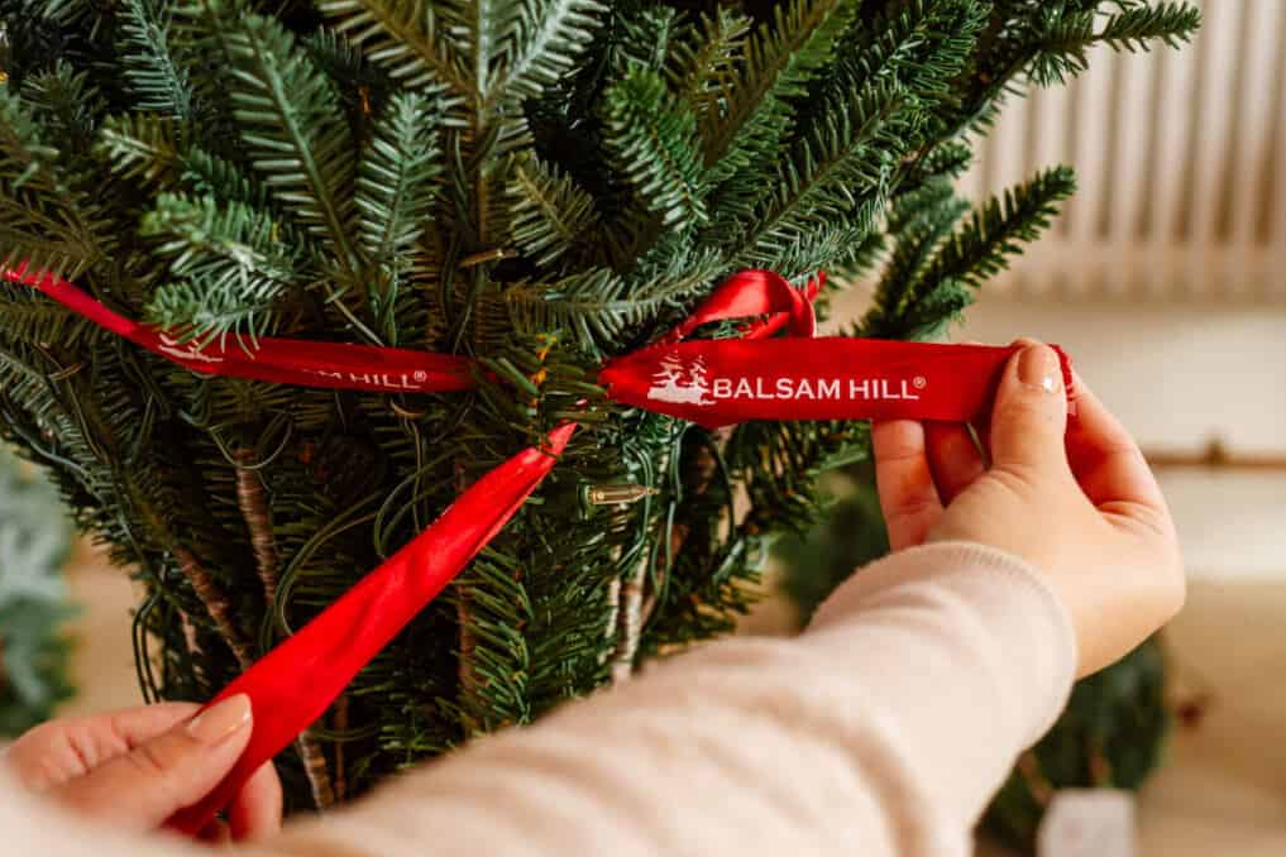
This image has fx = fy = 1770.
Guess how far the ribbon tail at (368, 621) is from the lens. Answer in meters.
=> 0.592
